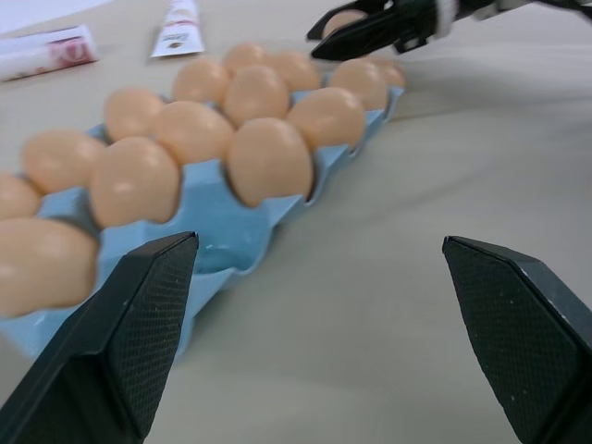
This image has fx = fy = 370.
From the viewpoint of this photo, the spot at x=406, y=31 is 9.9 in away.
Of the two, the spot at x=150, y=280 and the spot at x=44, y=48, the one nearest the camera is the spot at x=150, y=280.
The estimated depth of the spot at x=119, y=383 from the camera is 2.3 in.
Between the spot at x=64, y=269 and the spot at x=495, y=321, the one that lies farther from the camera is the spot at x=64, y=269.
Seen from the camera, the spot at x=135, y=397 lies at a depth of 2.5 in.
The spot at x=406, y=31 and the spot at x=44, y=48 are 15.0 in apart.
